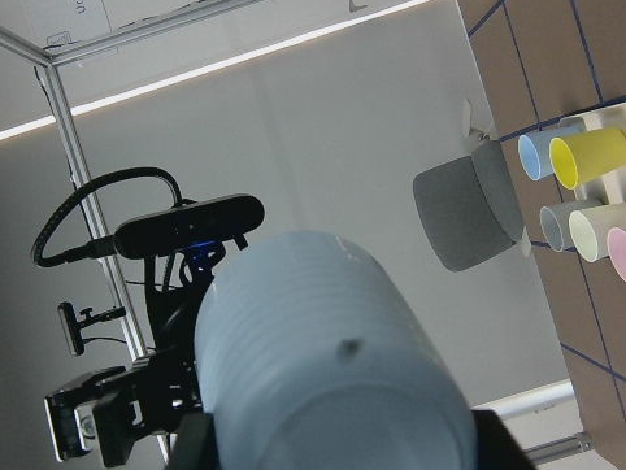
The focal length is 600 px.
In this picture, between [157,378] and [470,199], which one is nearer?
[157,378]

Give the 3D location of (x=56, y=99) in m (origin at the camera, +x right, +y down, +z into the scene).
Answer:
(-0.606, -0.321, 1.405)

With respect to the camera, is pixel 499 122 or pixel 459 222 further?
pixel 459 222

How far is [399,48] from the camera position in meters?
2.241

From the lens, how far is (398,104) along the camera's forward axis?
2.263 metres

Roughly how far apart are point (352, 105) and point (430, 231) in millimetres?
553

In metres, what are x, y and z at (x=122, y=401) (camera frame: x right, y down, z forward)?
(-0.080, 0.070, 0.253)

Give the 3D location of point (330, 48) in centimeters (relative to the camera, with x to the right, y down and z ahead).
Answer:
(6.5, -69.7, 224.8)

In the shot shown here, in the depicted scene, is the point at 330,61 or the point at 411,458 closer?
the point at 411,458

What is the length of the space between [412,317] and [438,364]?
24mm

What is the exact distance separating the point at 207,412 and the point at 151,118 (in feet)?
7.517

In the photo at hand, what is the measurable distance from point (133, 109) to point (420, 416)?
7.719ft

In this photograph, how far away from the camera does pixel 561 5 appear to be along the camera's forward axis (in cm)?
90.6

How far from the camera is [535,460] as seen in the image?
4.707 feet

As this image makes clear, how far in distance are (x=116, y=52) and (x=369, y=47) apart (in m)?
1.089

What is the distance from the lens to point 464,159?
88.18 inches

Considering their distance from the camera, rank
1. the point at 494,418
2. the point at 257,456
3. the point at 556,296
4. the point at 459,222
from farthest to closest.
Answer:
1. the point at 459,222
2. the point at 556,296
3. the point at 494,418
4. the point at 257,456

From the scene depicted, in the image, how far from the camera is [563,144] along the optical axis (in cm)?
86.3

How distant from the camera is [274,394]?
0.125 m

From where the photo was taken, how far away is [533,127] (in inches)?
45.89

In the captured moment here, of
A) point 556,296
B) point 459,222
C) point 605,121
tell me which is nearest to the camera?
point 605,121

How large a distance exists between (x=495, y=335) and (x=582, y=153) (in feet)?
5.248

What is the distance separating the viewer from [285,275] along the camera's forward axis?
0.527 ft
